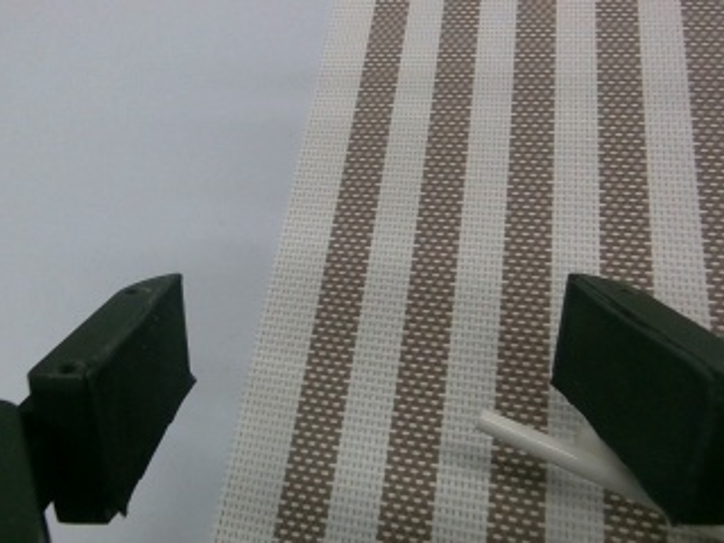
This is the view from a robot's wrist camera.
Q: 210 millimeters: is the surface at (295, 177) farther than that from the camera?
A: no
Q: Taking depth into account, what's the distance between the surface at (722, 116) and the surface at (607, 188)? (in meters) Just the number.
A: 0.037
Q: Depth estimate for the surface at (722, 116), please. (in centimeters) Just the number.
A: 13.3
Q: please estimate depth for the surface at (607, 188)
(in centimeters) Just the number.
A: 13.0
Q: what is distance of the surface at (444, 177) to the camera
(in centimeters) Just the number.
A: 13.7
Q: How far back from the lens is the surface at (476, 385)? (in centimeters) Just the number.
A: 11.6
